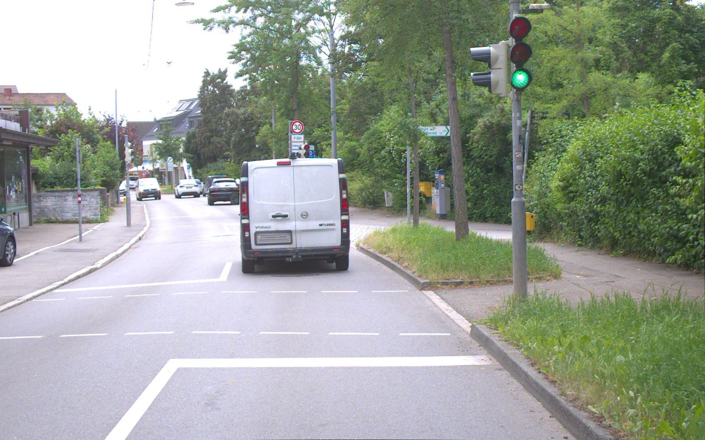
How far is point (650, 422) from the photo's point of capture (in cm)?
691

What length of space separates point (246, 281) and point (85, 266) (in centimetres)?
671

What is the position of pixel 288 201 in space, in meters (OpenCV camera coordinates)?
(-1.01, -0.23, 20.41)

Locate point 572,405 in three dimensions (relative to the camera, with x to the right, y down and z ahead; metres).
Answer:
(1.42, 1.20, 8.02)

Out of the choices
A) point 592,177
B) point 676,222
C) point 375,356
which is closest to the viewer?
point 375,356

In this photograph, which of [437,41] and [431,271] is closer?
[431,271]

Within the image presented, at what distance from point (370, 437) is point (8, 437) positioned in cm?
222

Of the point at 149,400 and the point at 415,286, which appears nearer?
the point at 149,400

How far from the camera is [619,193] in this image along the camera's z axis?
74.3 feet

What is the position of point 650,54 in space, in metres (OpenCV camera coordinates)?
(10.74, -5.74, 45.03)

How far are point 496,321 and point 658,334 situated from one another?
4166 mm

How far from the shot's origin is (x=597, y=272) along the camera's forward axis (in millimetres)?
19994

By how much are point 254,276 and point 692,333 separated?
13.0 m

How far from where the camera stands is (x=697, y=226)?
18.7 metres

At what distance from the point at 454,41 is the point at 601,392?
13100 mm

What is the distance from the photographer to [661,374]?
7.68 m

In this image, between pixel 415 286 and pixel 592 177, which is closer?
pixel 415 286

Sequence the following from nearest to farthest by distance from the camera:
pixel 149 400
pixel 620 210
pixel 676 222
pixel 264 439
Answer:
pixel 264 439, pixel 149 400, pixel 676 222, pixel 620 210

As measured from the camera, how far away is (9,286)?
20484 mm

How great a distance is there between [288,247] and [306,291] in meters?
3.04

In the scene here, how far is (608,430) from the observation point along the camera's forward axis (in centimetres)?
723

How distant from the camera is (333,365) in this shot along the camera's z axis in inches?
413

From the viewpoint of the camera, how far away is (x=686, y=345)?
8.02 meters
